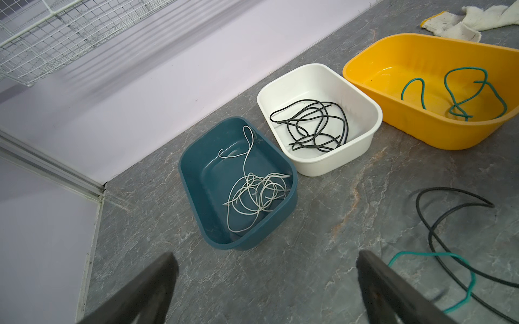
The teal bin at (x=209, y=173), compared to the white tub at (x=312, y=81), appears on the left side in the image.
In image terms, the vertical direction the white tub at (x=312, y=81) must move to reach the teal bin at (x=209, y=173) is down.
